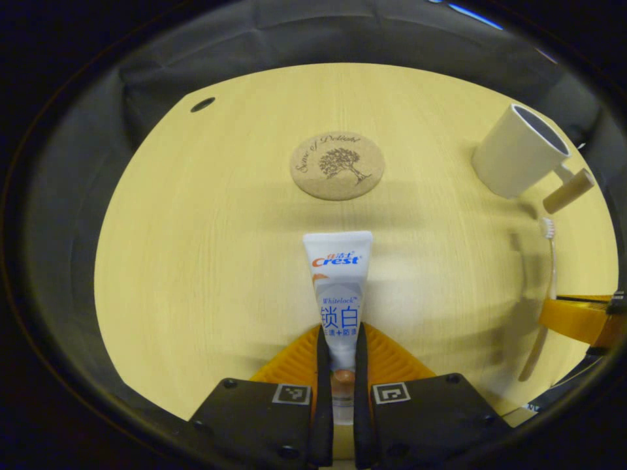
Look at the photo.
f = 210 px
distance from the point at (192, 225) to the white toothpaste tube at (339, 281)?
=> 6.9 in
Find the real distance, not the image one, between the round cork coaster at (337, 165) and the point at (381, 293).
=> 5.7 in
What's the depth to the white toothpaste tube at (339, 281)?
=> 4.2 in
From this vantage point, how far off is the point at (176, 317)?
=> 6.5 in
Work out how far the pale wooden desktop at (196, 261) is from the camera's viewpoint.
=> 7.2 in
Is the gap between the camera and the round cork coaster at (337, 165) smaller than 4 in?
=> no
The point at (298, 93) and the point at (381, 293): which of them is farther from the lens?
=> the point at (298, 93)
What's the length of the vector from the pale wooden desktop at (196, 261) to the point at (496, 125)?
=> 13.6 in
